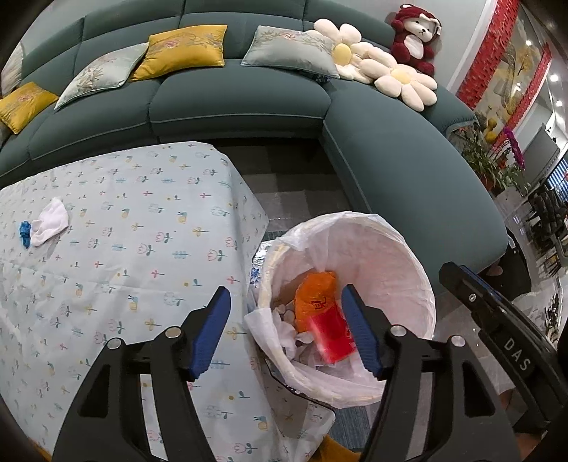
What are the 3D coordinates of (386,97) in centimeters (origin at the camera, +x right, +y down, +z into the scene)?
(53.1, -69.5, 89.2)

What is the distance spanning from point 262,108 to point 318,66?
0.352 meters

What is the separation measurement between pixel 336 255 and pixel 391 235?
102 mm

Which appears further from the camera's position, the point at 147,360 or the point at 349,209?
the point at 349,209

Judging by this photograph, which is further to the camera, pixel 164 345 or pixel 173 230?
pixel 173 230

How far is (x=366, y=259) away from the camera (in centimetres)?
35.8

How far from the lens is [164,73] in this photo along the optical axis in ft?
2.096

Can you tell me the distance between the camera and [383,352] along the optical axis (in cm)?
6.7

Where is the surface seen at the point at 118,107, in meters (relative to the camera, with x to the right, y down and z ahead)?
(-0.615, -0.455, 0.531)

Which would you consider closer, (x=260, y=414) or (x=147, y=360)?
(x=147, y=360)

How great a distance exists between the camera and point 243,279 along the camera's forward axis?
0.262 metres

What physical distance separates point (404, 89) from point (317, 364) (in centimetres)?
134.3

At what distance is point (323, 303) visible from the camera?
1.293 ft

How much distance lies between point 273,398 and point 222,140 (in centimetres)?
111.4

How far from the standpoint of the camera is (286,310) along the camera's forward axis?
0.408 metres

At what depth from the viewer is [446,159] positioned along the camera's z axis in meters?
0.657

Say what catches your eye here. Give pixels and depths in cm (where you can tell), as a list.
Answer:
- white wad (50, 222)
- table (149, 227): 26.0 cm

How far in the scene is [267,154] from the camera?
1064 mm
